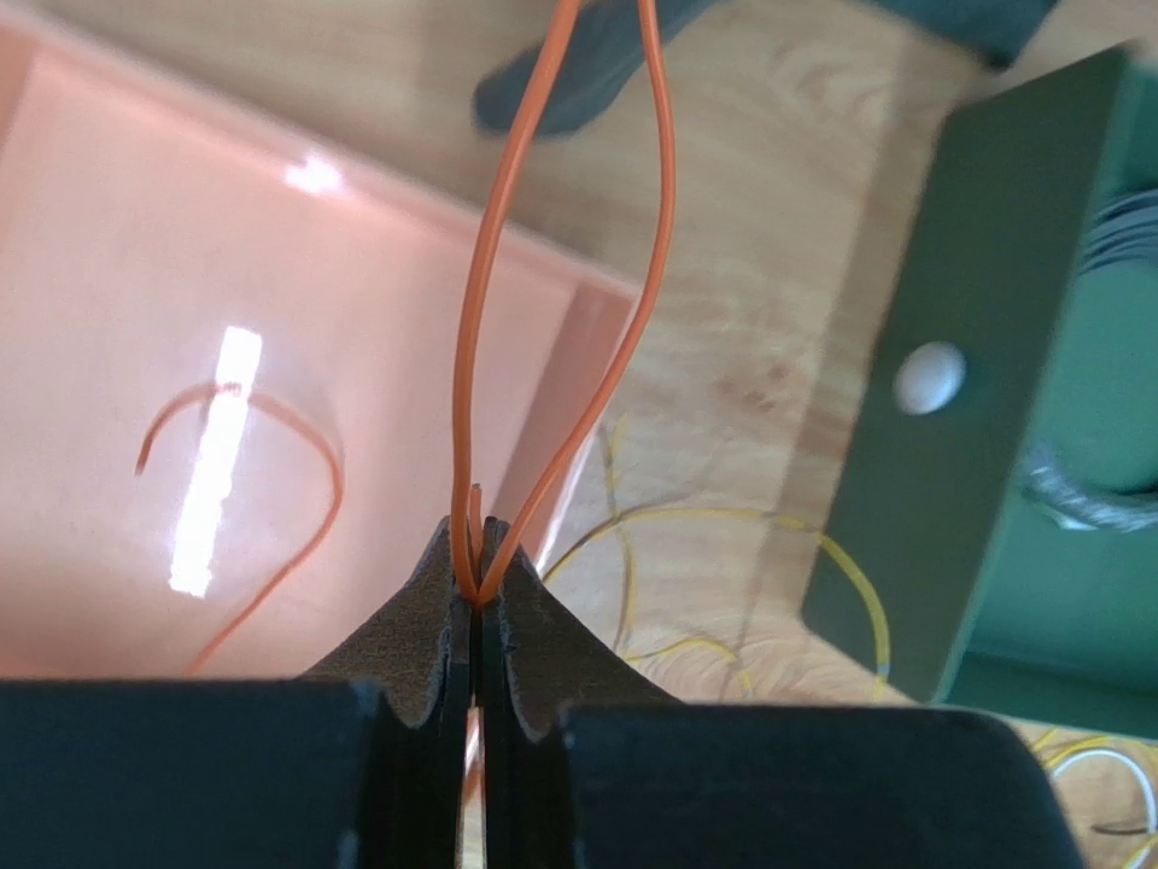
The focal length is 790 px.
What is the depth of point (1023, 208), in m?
0.222
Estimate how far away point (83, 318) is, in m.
0.224
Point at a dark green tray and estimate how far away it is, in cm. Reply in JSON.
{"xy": [1063, 625], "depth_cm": 29.6}
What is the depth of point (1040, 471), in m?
0.275
